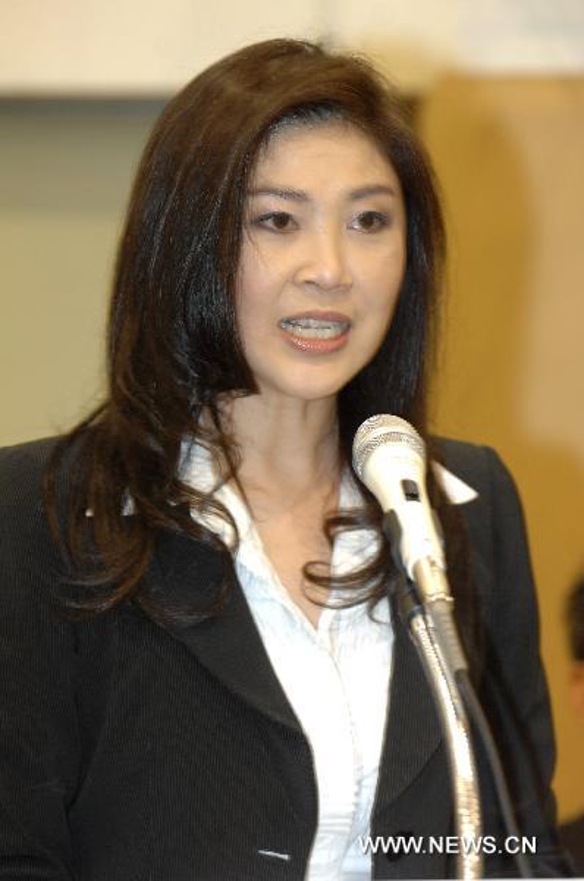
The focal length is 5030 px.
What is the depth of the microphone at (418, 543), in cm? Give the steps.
Edges: (405, 421), (454, 673)
Physical span across the view ≈ 14.5 cm
Span in pixels = √((454 − 405)² + (673 − 421)²) = 257 px
Depth = focal length × physical span ÷ span in pixels = 5030 × 14.5 ÷ 257 = 283.8 cm
